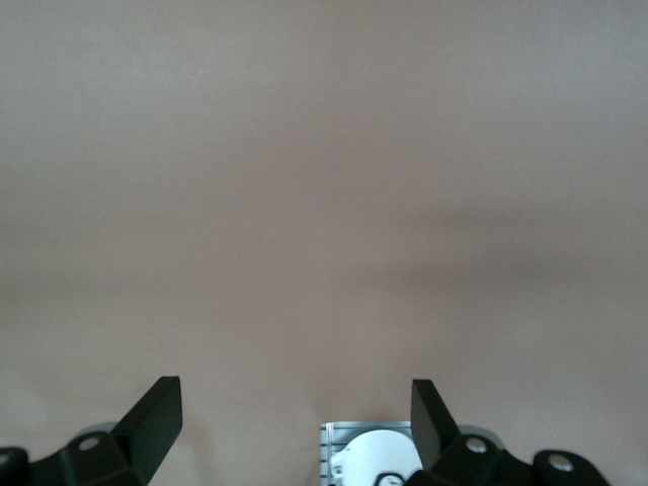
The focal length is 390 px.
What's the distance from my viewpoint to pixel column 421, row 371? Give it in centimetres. Estimated at 68.9 centimetres.
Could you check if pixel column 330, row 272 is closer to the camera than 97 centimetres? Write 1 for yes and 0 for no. 1
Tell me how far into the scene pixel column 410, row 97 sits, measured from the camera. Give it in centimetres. That's 54.5 centimetres.
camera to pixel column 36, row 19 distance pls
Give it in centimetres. Pixel column 36, row 19 sits about 50.8 centimetres away.
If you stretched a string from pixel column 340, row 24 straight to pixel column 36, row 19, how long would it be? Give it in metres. Approximately 0.396 metres.
